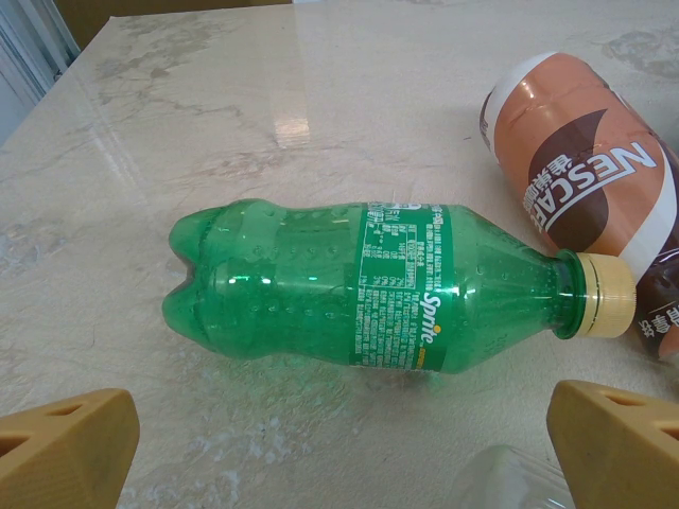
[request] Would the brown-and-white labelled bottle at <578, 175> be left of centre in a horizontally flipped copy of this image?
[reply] Yes.
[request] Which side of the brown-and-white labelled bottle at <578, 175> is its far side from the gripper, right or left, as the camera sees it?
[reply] Right.
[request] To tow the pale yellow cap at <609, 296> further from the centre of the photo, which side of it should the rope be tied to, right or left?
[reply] Right.
